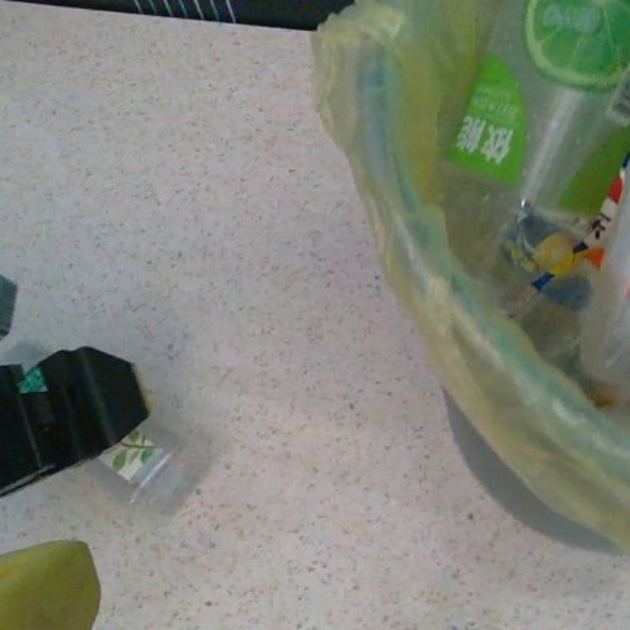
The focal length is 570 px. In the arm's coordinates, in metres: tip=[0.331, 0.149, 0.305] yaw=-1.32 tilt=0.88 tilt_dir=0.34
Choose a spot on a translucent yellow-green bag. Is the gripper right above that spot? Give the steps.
Translucent yellow-green bag: at (393, 59)
Spot straight below the gripper: (426, 597)
Offset right in the picture ≈ 0.006 m (measured in the arm's xy plane; from this camera angle, the point appears left of the landing spot)
Offset up in the picture ≈ 0.131 m
Picture right, in the arm's axes = (cos(yaw), sin(yaw)) = (cos(-1.32), sin(-1.32)) = (0.248, -0.969)
Picture up, in the arm's axes = (-sin(yaw), cos(yaw)) = (0.969, 0.248)
Move = offset right × picture right + offset up × picture up = 0.006 × (0.248, -0.969) + 0.131 × (0.969, 0.248) = (0.128, 0.027) m
Goal = tip + move = (0.331, 0.149) + (0.128, 0.027) = (0.459, 0.176) m
Distance to move = √(0.128² + 0.027²) = 0.131 m
Lined up (within 0.02 m)? 0.131 ≥ 0.02, so no
